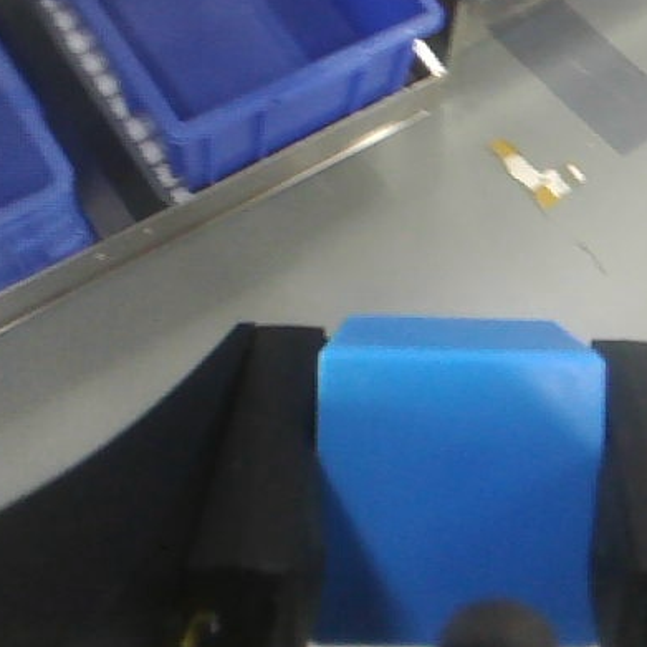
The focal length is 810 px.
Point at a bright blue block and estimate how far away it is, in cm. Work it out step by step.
Position in the image: (462, 485)
Opposite edges: (459, 610), (463, 319)
Span in the image = √((463 − 459)² + (610 − 319)²) = 291 px
Physical span ≈ 4.2 cm
Depth = focal length × physical span / span in the image = 810 × 4.2 / 291 = 11.7 cm
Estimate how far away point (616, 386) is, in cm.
11.3
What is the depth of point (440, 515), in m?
0.12
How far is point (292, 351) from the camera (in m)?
0.12
